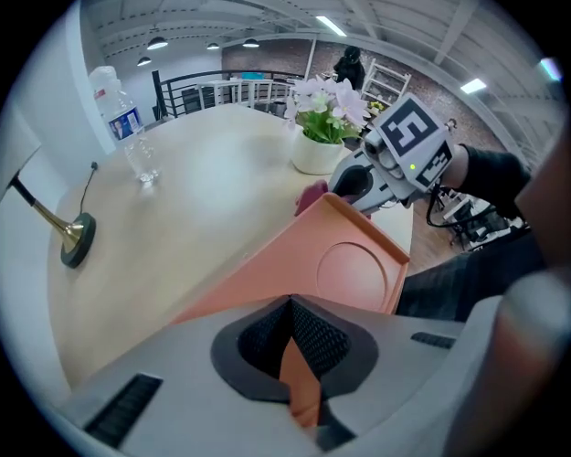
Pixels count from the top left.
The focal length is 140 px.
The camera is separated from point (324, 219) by 15.4 cm.
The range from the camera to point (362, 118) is 19.2 cm.
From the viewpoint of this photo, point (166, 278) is 15.5 cm away.
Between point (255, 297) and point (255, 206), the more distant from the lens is point (255, 206).
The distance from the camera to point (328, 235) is 14.5 cm.
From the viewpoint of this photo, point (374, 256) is 14.0 cm away.
